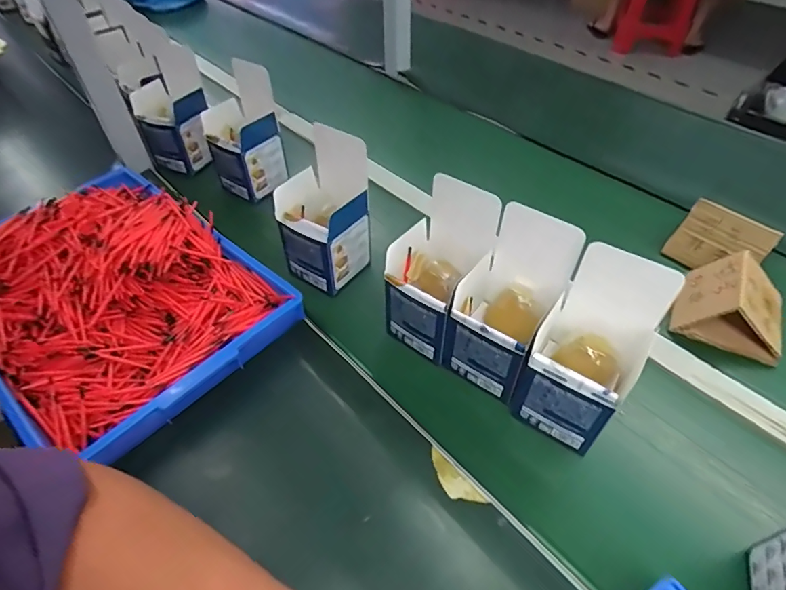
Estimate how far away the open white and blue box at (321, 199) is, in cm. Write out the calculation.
Opposite edges: (319, 123), (324, 292)
Real size ≈ 21.4 cm
Apparent size = sqrt((324 - 319)^2 + (292 - 123)^2) = 169 px
Focal length ≈ 460 px
Depth = focal length * real size / apparent size = 460 * 21.4 / 169 = 58.2 cm
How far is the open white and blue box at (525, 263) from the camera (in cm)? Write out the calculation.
Opposite edges: (548, 215), (465, 379)
Real size ≈ 19.0 cm
Apparent size = sqrt((548 - 465)^2 + (379 - 215)^2) = 184 px
Depth = focal length * real size / apparent size = 460 * 19.0 / 184 = 47.5 cm
